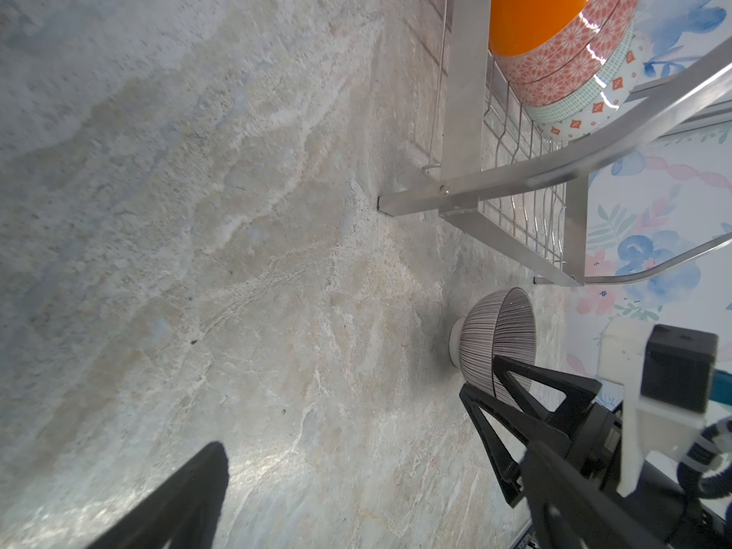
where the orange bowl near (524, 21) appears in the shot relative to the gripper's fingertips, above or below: Above.
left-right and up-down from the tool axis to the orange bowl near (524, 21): 11.4 centimeters right, 14.8 centimeters up.
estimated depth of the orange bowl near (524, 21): 23.3 centimeters.
